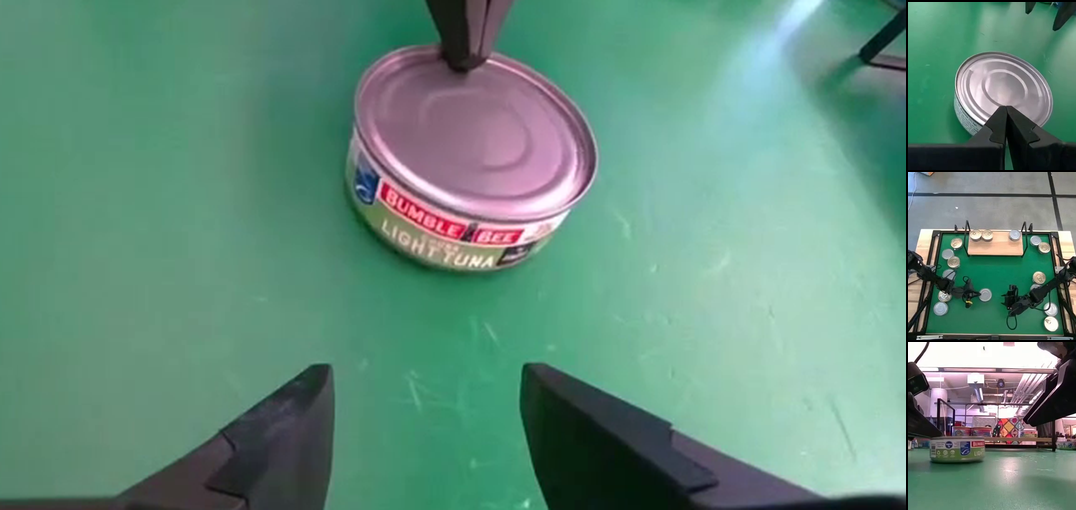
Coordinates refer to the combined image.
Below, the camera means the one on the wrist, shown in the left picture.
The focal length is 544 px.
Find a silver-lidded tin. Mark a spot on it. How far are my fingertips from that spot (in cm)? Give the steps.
Where the fingertips would meet: pixel (435, 386), depth ≈ 10.9 cm
Silver-lidded tin: pixel (475, 140), depth ≈ 18.4 cm
Forward = object depth − fingertip depth = 18.4 − 10.9 = 7.5 cm
Right of the fingertips ≈ 2.1 cm
Down from the fingertips ≈ -7.0 cm
Total distance = √(forward² + right² + down²) = √(7.5² + 2.1² + (-7.0)²) = 10.5 cm
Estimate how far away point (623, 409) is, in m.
0.082
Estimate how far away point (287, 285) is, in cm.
17.9
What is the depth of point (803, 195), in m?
0.254
